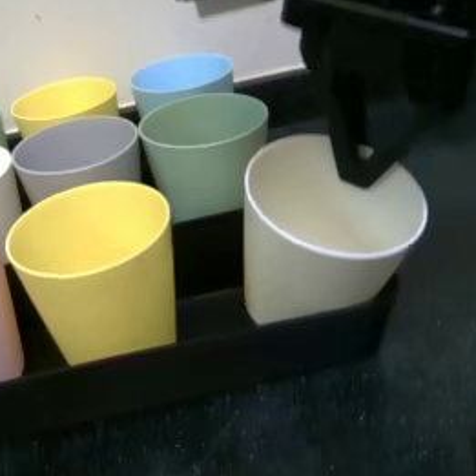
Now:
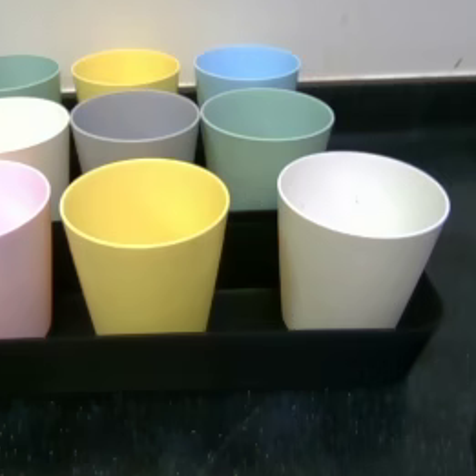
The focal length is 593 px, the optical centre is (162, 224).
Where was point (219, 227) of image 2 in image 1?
[164, 239]
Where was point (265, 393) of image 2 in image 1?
[243, 394]
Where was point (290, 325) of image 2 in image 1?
[258, 320]
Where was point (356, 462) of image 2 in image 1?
[339, 446]
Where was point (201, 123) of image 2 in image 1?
[140, 140]
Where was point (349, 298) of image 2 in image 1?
[304, 286]
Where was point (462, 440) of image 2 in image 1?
[440, 405]
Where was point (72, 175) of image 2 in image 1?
[19, 215]
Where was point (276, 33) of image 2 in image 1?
[206, 39]
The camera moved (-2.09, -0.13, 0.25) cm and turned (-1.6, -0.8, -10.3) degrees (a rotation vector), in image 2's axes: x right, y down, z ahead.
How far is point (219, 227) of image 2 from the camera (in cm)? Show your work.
Match in image 1: (164, 239)
Lens distortion: small
With the camera's turn undone = (164, 239) rotated by (1.6, 0.8, 10.3) degrees = (171, 223)
Shift in x = 171 − 219 = -48 px
Pixels from centre = 171 − 162 = 9 px
Depth = (focal length × move right − pixels from centre × move ahead) / shift = (593 × (-2.09) − 9 × 0.25) / (-48) = (-1239.37 − 2.25) / (-48) = -1241.62 / (-48) = 25.9 cm
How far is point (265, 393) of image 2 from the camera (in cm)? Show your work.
Match in image 1: (243, 394)
Lens distortion: small
With the camera's turn undone = (243, 394) rotated by (1.6, 0.8, 10.3) degrees = (221, 389)
Shift in x = 221 − 265 = -44 px
Pixels from centre = 221 − 162 = 59 px
Depth = (focal length × move right − pixels from centre × move ahead) / shift = (593 × (-2.09) − 59 × 0.25) / (-44) = (-1239.37 − 14.75) / (-44) = -1254.12 / (-44) = 28.5 cm
